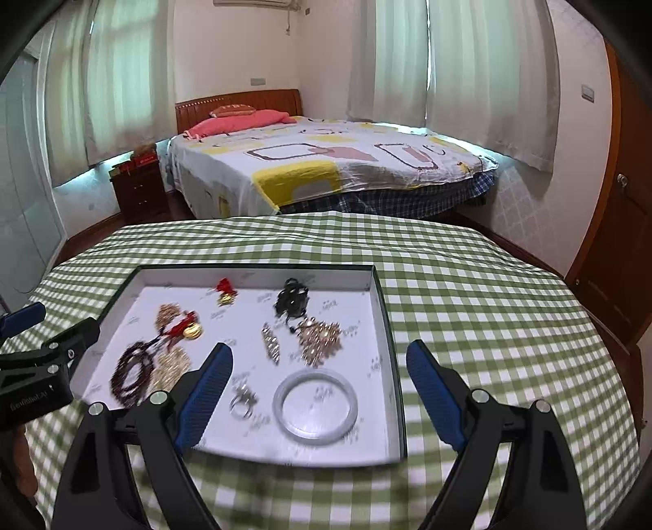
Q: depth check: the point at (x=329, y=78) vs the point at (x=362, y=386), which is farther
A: the point at (x=329, y=78)
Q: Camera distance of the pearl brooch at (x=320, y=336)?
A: 22.9 centimetres
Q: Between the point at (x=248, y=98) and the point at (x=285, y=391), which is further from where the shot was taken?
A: the point at (x=248, y=98)
